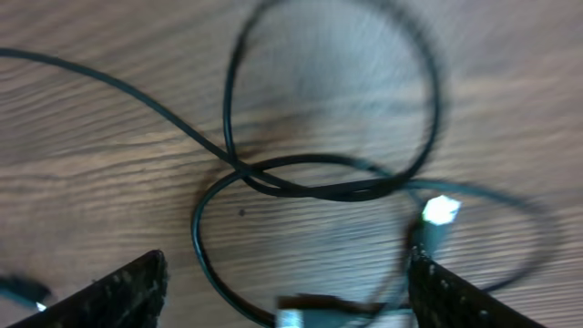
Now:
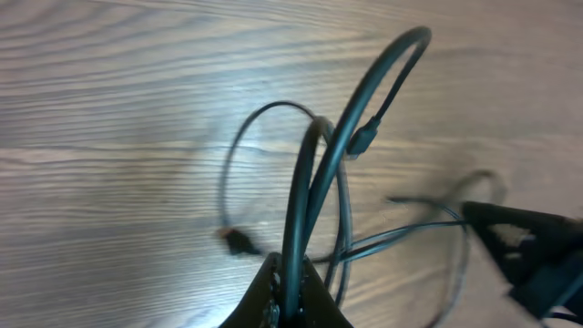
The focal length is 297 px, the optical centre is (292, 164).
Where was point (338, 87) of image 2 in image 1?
out of view
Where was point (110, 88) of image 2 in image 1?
[131, 46]
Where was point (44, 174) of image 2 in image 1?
[81, 191]
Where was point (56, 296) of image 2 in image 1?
out of view
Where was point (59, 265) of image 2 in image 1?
hidden
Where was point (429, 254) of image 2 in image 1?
out of view
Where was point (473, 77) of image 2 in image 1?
out of view
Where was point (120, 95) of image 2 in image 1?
[146, 53]
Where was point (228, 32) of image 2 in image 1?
out of view
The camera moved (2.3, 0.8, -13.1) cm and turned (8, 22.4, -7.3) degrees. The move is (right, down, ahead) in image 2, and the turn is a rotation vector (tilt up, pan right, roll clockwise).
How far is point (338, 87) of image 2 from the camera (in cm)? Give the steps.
In image 1: out of view, so can't triangulate
Depth by eye ≈ 32.5 cm
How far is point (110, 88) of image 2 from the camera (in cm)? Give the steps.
In image 1: (131, 46)
Lens distortion: small
With the camera's turn undone = (131, 46) rotated by (-8, -22.4, 7.3) degrees = (-31, 26)
Shift in x = -31 - 110 = -141 px
Pixels from centre = -31 - 292 = -323 px
Depth = (focal length * move right - pixels from centre * move ahead) / shift = (297 * 2.3 - (-323) * (-13.1)) / (-141) = (683.1 - 4231.3) / (-141) = -3548.2 / (-141) = 25.2 cm
